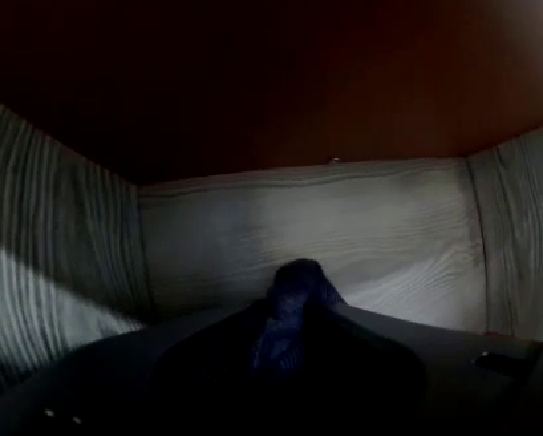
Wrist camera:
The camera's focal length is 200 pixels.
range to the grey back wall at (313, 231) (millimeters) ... 120
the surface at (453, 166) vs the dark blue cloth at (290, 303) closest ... dark blue cloth at (290, 303)
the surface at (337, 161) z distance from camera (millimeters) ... 123
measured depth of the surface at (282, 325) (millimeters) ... 102
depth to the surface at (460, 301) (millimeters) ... 137
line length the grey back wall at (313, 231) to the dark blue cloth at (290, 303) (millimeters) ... 44
